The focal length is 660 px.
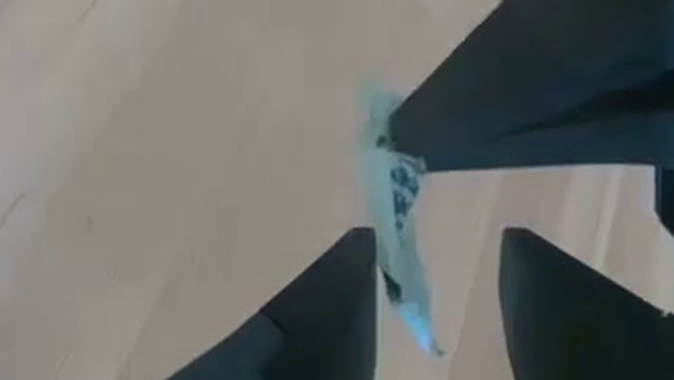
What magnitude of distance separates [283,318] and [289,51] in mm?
240

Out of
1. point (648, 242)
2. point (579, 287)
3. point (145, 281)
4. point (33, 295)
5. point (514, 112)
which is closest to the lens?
point (579, 287)

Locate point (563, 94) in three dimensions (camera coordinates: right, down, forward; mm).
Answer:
(45, -19, 129)

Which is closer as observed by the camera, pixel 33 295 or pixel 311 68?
pixel 33 295

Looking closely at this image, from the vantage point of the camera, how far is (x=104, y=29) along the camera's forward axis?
255mm

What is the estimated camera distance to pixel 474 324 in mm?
330

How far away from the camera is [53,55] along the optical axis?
24.3 centimetres

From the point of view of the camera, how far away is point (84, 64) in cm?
24.8

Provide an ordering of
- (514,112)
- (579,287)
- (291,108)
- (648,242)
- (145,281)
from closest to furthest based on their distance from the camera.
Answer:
(579,287) → (514,112) → (145,281) → (291,108) → (648,242)

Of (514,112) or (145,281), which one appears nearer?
(514,112)

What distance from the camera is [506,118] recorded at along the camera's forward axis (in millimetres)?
132

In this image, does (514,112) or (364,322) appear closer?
(364,322)

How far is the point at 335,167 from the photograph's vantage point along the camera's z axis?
0.992ft

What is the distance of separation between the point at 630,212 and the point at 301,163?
0.245 m

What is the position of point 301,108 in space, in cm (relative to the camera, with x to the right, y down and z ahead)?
(-1.6, -3.7, 29.8)

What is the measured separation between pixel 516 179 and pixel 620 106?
23.5 cm

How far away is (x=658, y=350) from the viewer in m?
0.065

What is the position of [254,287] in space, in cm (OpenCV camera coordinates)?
(-3.3, 3.9, 26.9)

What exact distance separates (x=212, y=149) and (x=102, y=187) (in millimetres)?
46

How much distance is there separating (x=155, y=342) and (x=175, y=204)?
5.2 centimetres

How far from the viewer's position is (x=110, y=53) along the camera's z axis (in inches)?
10.01

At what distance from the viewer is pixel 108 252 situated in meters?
0.241
